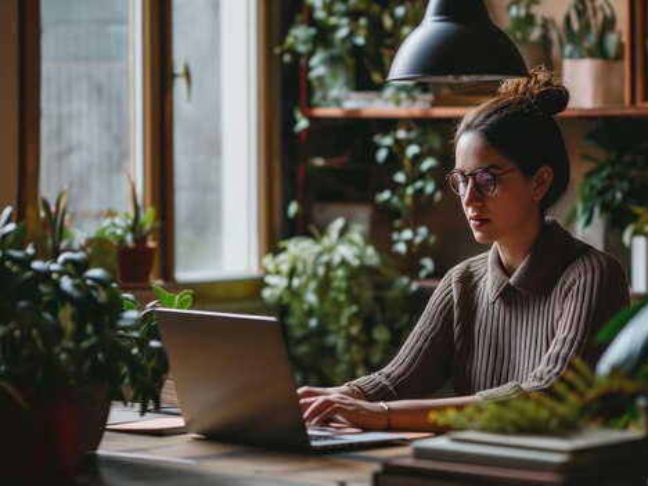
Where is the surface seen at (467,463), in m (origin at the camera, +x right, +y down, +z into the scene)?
(0.19, 0.30, 1.82)

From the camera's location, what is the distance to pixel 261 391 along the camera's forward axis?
2.33m

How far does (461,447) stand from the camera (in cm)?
183

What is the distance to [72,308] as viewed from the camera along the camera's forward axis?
2.11 metres

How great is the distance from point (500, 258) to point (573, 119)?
197 centimetres

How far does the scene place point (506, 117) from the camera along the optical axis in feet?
9.57

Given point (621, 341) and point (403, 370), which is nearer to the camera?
point (621, 341)

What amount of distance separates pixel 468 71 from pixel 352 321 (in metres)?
1.95

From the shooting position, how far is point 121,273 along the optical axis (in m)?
4.30

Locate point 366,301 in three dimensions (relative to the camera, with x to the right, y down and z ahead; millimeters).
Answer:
(152, 210, 4877)

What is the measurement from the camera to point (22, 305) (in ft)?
6.69

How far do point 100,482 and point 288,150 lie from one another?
328cm

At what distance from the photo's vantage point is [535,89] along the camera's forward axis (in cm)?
301

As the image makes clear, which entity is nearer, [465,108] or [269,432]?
[269,432]

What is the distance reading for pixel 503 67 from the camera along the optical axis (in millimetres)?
3073

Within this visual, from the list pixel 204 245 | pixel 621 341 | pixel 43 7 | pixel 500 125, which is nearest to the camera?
pixel 621 341

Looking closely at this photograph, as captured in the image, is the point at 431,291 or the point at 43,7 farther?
the point at 431,291

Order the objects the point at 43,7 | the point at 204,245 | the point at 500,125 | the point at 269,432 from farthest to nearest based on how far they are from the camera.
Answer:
the point at 204,245
the point at 43,7
the point at 500,125
the point at 269,432

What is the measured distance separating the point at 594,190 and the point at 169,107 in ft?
4.86

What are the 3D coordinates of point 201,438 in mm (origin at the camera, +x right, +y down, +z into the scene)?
(-228, 363, 2526)

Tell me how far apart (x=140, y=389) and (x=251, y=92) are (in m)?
3.04

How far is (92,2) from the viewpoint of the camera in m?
4.37

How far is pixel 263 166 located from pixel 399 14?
785mm
